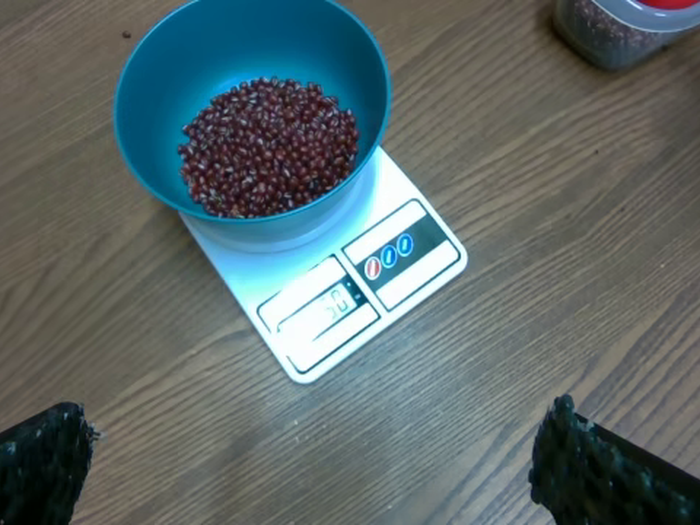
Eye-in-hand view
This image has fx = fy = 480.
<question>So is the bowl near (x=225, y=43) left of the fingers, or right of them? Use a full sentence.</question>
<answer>With respect to the fingers, the bowl near (x=225, y=43) is located on the left.</answer>
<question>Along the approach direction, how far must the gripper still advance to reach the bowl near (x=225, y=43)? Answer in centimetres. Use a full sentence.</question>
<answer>Measured along the approach axis, the fingertips are short of the bowl near (x=225, y=43) by 29.8cm.</answer>
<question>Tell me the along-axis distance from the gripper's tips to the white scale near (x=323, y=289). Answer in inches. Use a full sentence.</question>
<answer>In the pointing direction, the distance still to close between the jaws and the white scale near (x=323, y=289) is 8.6in.</answer>
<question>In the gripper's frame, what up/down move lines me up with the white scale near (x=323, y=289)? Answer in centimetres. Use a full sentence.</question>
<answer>The gripper's vertical error to the white scale near (x=323, y=289), expressed in its own frame, is 8.9cm down.</answer>
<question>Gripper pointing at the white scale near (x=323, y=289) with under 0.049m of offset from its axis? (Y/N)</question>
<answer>N</answer>
